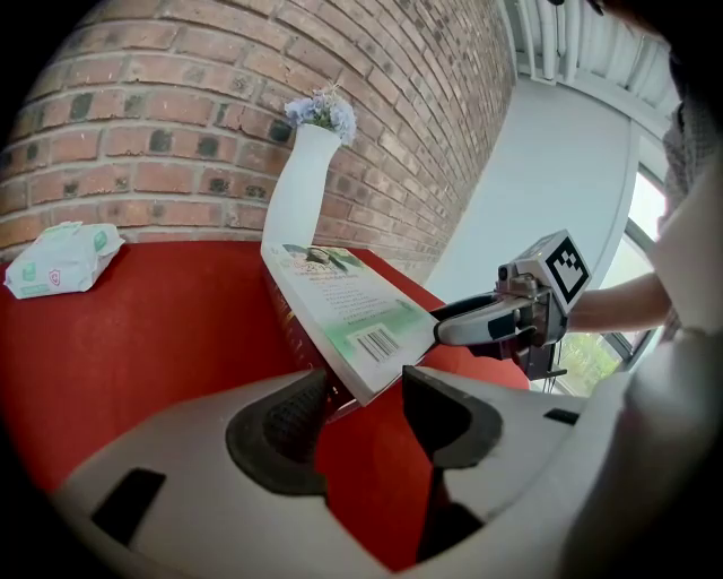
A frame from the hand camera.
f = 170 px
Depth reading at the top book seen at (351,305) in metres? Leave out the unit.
0.160
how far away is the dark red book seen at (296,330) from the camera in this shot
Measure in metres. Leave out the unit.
0.137
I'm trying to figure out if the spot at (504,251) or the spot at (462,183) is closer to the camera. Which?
spot at (462,183)
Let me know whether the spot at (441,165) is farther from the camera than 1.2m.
No.
